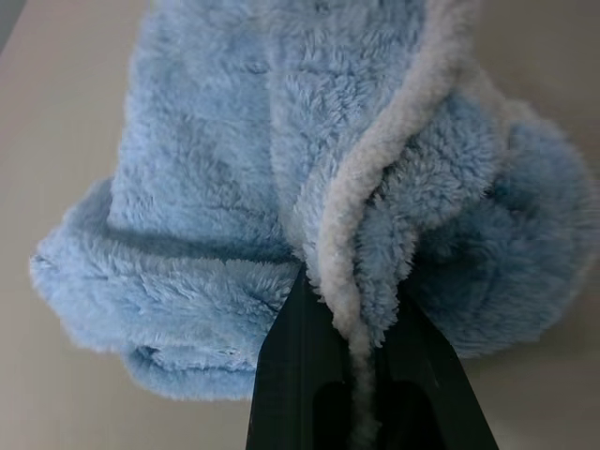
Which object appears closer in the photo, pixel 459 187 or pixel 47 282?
pixel 459 187

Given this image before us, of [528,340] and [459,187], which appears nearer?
[459,187]

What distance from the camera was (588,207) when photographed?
0.069 m

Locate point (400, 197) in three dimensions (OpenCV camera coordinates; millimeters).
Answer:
(17, -5, 61)

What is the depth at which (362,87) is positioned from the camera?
0.063 meters

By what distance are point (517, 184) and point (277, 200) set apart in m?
0.049

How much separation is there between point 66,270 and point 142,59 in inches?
2.19

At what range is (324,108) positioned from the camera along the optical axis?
6.6 cm

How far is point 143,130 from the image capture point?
0.091 metres

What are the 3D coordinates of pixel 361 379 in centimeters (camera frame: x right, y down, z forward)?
(1.1, 2.6, 6.2)

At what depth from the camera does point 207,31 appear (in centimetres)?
7.9

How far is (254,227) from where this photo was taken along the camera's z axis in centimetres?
8.7

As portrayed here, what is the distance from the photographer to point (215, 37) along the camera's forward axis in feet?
0.260

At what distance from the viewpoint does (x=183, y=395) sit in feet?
0.358

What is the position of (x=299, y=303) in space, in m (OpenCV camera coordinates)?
(0.001, 0.014, 0.065)

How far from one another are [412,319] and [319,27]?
0.054 meters

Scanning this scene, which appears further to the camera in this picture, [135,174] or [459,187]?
[135,174]

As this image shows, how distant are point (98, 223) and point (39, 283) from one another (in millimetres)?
24

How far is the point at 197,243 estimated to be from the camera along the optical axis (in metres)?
0.091

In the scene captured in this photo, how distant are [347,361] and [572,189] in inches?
2.08
